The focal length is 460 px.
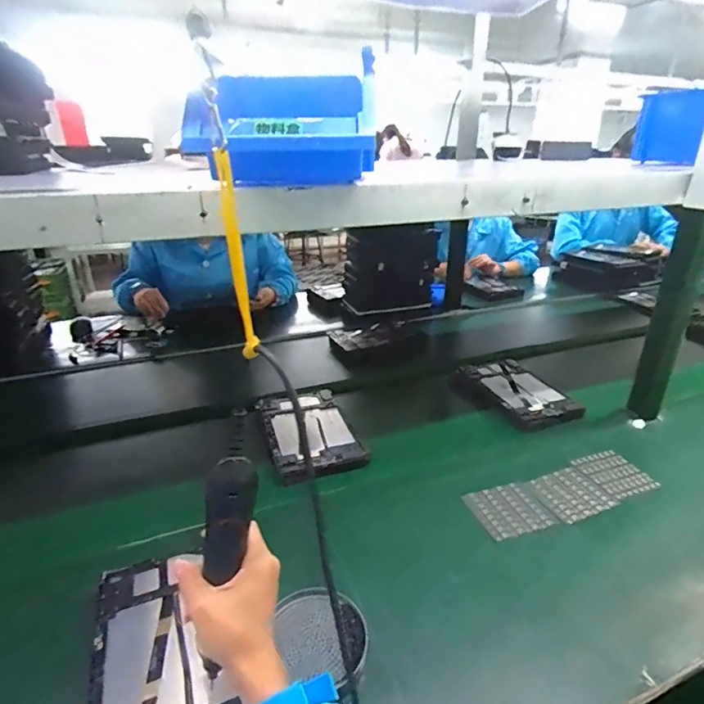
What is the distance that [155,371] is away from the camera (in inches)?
46.30

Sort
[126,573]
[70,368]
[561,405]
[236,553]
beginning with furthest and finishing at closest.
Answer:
[70,368], [561,405], [126,573], [236,553]

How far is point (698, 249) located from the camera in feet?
2.453

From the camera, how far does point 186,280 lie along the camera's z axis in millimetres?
1522

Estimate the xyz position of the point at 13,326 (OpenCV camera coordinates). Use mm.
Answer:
(-846, -64, 1155)

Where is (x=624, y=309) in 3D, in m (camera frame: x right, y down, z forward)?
(0.880, -0.136, 1.493)

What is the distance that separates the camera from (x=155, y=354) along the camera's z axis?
1210 mm

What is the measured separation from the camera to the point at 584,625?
1.710 feet

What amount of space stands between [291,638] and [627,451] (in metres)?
0.639

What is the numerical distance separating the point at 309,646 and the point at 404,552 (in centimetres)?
19.1

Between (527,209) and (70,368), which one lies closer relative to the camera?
(527,209)

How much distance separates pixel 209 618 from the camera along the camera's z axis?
0.356m

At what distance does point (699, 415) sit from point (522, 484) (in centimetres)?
44.6

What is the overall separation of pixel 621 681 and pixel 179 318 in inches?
51.37

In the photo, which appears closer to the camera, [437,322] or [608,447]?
[608,447]

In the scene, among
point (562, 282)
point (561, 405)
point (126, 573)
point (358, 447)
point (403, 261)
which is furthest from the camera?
point (562, 282)

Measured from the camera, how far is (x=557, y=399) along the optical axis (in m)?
0.944

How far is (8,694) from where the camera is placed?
0.468 m

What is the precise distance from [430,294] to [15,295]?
107.3 centimetres

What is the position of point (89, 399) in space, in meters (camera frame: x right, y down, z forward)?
(-0.624, 0.114, 1.098)

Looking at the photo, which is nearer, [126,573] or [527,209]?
[126,573]

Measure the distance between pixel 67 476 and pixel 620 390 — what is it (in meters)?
1.073

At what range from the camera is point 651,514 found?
670 millimetres
